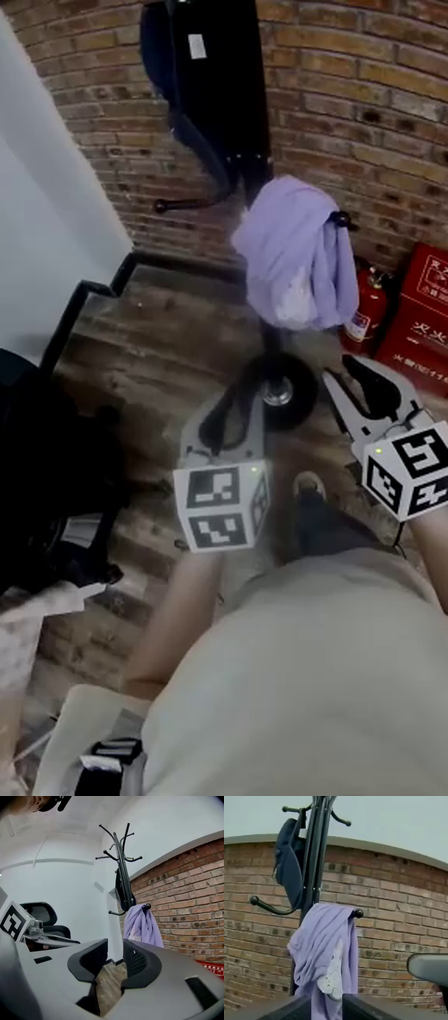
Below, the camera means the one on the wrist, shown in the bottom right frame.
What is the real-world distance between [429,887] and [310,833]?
807 mm

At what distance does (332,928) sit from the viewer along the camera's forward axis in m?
0.29

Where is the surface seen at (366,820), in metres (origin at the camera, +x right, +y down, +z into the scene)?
(0.159, -0.446, 0.669)

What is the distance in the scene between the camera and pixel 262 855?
781 millimetres

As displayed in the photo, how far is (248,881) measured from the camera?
30.15 inches

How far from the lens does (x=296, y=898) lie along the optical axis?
323 millimetres

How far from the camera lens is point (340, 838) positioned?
0.68m

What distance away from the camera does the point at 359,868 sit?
0.80m

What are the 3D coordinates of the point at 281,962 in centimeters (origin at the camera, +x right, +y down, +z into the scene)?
(-31.3, 31.1, 73.7)

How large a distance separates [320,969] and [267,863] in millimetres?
754

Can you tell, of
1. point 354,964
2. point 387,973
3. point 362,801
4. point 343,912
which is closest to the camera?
point 343,912

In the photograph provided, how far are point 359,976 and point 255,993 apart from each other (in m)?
0.67

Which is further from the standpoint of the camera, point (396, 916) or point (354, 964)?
point (396, 916)

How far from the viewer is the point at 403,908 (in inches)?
31.57

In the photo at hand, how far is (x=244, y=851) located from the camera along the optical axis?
0.78 meters

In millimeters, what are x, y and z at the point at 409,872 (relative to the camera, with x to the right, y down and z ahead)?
(447, -223, 819)

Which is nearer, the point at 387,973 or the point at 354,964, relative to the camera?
the point at 354,964

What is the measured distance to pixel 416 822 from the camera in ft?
2.22

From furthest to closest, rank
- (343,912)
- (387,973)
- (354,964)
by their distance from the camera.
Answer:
(387,973), (354,964), (343,912)

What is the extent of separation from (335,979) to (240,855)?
938 millimetres

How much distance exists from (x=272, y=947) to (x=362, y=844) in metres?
0.75

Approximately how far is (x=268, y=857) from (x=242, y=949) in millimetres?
589

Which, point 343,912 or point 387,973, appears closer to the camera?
point 343,912
